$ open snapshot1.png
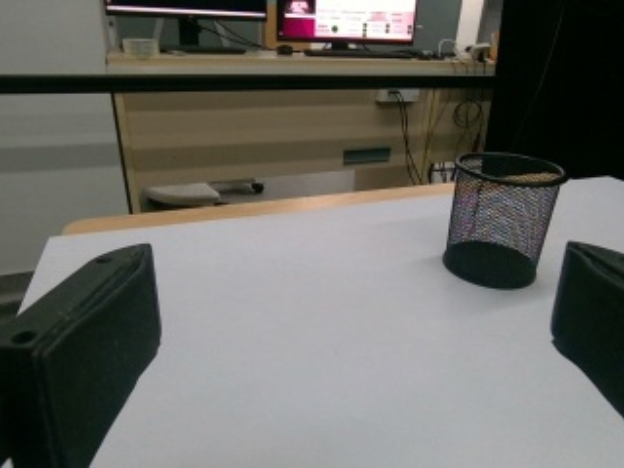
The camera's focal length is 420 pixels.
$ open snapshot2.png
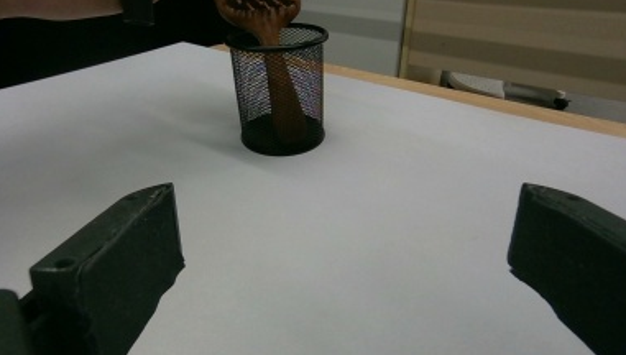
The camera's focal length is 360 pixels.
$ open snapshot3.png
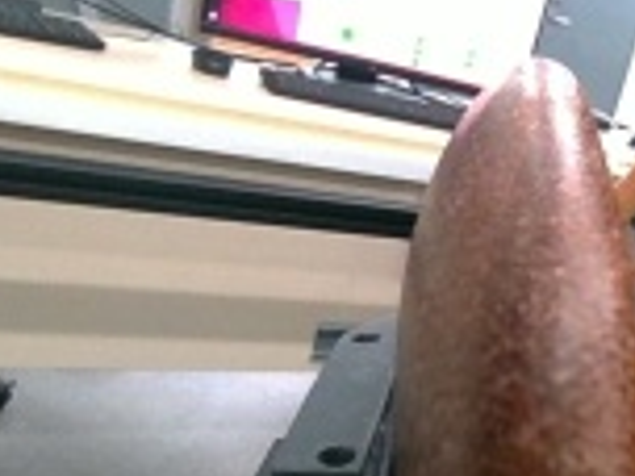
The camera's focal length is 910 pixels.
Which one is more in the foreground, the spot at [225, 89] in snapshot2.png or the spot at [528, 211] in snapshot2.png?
The spot at [528, 211] in snapshot2.png.

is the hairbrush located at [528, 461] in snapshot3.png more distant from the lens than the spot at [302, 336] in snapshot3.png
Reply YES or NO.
NO.

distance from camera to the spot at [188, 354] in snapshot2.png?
~17 centimeters.

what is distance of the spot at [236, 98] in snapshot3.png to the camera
~140 centimeters.

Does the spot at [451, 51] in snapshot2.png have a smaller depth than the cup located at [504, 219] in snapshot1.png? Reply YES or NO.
NO.

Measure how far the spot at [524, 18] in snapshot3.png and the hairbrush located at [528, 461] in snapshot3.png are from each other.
~176 centimeters.

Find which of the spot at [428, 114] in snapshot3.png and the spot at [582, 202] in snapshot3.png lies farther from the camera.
The spot at [428, 114] in snapshot3.png.

